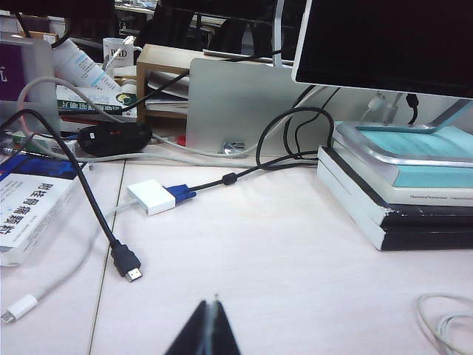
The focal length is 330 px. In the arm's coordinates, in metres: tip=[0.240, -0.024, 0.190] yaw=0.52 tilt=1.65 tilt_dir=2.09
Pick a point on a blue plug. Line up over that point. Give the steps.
Blue plug: pixel (179, 191)
Going straight down, the gripper lands: below the picture
Offset right in the picture ≈ -0.064 m
Offset up in the picture ≈ 0.331 m
Picture right, in the arm's axes = (cos(yaw), sin(yaw)) = (cos(0.52), sin(0.52)) = (0.868, 0.497)
Picture up, in the arm's axes = (-sin(yaw), cos(yaw)) = (-0.497, 0.868)
Move = offset right · picture right + offset up · picture up = -0.064 · (0.868, 0.497) + 0.331 · (-0.497, 0.868) = (-0.220, 0.256) m
New position = tip + move = (0.240, -0.024) + (-0.220, 0.256) = (0.020, 0.232) m
Distance to move = √((-0.220)² + 0.256²) = 0.338 m
Already lined up (within 0.02 m)? 0.338 ≥ 0.02, so no
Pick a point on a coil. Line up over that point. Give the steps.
Coil: pixel (444, 326)
Going straight down, the gripper lands: below the picture
Offset right in the picture ≈ 0.225 m
Offset up in the picture ≈ 0.168 m
Picture right, in the arm's axes = (cos(yaw), sin(yaw)) = (cos(0.52), sin(0.52)) = (0.868, 0.497)
Picture up, in the arm's axes = (-sin(yaw), cos(yaw)) = (-0.497, 0.868)
Move = offset right · picture right + offset up · picture up = 0.225 · (0.868, 0.497) + 0.168 · (-0.497, 0.868) = (0.112, 0.258) m
New position = tip + move = (0.240, -0.024) + (0.112, 0.258) = (0.352, 0.234) m
Distance to move = √(0.112² + 0.258²) = 0.281 m
Already lined up (within 0.02 m)? 0.281 ≥ 0.02, so no
